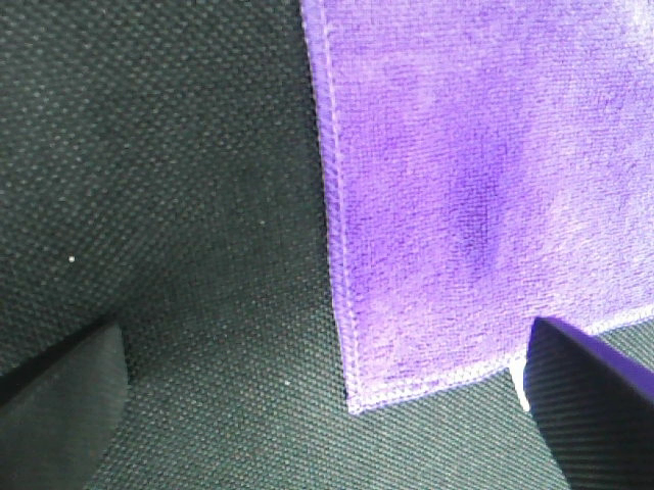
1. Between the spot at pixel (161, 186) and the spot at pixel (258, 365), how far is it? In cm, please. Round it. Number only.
5
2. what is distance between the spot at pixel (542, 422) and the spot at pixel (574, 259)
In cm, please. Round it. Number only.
6
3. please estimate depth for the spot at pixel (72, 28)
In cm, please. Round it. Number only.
9
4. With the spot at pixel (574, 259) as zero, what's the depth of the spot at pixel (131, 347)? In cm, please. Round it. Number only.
-3
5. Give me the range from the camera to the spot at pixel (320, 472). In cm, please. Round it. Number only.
15
